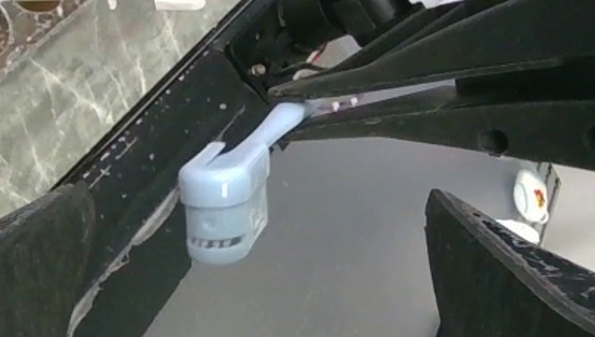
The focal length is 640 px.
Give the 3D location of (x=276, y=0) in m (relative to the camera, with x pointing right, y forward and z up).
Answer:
(-0.022, 0.630, 0.169)

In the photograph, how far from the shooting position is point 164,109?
0.528 meters

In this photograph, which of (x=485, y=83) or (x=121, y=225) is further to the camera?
(x=121, y=225)

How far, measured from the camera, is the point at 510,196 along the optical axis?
930mm

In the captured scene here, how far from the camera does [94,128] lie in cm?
48.1

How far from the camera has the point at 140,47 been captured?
0.522 metres

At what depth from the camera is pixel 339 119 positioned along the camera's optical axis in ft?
0.728

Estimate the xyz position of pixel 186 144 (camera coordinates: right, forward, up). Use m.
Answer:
(-0.094, 0.538, 0.021)

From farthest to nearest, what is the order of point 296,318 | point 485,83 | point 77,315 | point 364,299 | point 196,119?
point 364,299 > point 296,318 > point 196,119 > point 77,315 > point 485,83

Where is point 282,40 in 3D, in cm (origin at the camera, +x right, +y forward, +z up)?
(-1.5, 62.0, 12.6)

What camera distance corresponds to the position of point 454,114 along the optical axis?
204 millimetres

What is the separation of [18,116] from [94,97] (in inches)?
2.45

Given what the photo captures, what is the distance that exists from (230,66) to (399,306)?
32.4cm

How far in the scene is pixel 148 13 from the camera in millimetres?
531

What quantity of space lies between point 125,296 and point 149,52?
0.199m

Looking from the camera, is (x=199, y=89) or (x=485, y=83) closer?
(x=485, y=83)

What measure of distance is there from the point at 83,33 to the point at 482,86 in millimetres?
371

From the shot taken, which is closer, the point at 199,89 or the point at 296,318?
the point at 199,89

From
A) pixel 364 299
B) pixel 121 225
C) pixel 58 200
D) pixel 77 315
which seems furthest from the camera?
pixel 364 299

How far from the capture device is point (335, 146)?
0.674 metres

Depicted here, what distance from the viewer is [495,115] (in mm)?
197

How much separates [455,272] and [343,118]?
107mm

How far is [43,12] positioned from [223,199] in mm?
255
